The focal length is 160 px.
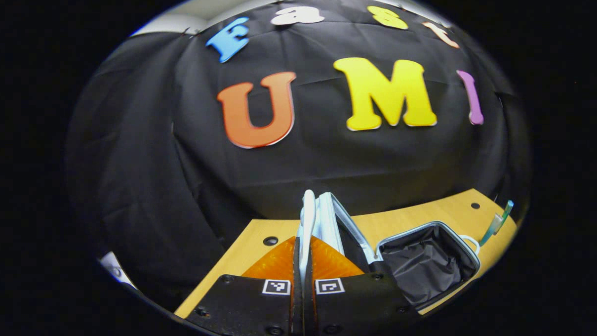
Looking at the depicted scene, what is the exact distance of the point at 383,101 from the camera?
33.4 centimetres

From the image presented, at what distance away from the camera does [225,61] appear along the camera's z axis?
1.216 ft

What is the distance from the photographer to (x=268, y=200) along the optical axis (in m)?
0.492

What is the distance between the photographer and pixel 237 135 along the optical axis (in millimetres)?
444

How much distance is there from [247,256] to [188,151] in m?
0.461

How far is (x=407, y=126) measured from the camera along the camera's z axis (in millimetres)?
344

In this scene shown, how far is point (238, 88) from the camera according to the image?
40.0 centimetres

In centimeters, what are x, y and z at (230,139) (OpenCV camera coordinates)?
(-21.5, -10.3, 45.3)

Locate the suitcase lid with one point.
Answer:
[335, 222]

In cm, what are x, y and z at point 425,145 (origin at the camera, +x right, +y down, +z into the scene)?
(37.7, -7.7, 34.7)

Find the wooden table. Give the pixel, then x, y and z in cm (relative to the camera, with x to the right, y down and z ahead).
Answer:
[256,246], at (-12.5, 26.0, 39.2)

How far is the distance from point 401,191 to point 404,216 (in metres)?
0.094

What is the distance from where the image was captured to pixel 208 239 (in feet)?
1.554

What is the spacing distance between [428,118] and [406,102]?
91 mm

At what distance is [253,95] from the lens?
15.85 inches

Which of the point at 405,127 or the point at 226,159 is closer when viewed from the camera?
the point at 405,127

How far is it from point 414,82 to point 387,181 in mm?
351

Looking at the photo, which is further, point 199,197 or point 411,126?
point 199,197
